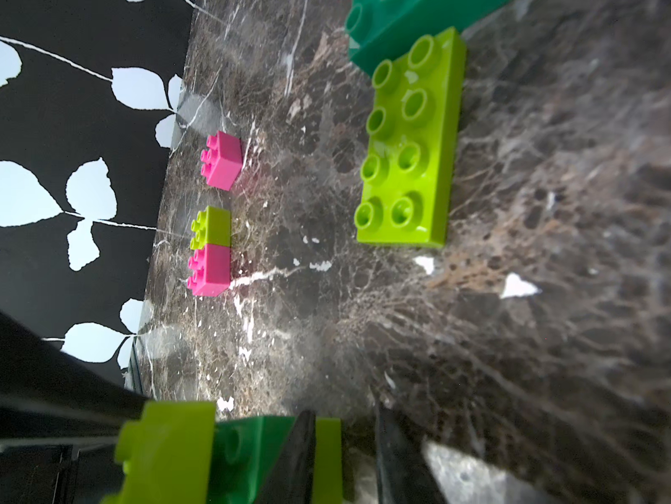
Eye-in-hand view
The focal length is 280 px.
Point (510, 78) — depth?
8.2 cm or so.

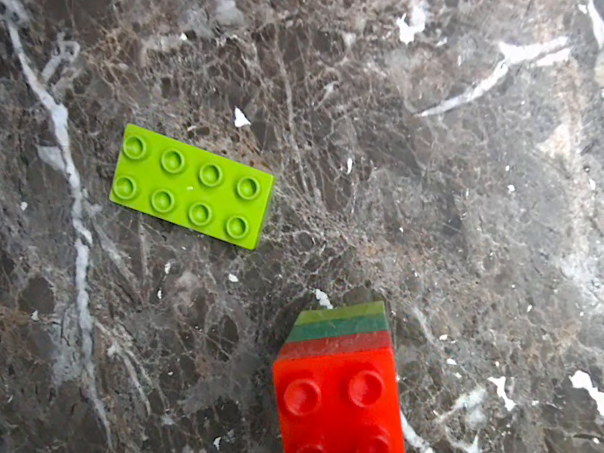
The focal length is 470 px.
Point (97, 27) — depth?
22.4 cm or so.

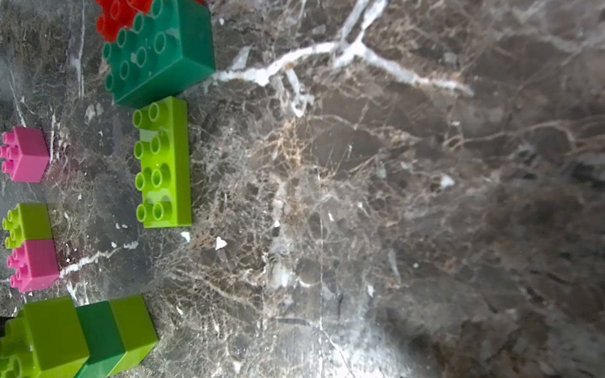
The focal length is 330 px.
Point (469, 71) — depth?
10.1 cm or so.

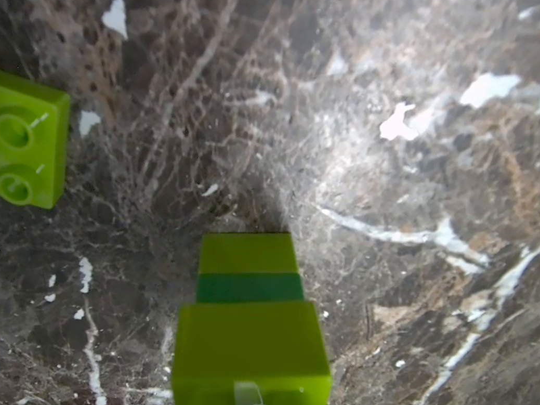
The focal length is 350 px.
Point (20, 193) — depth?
9.4 cm or so.

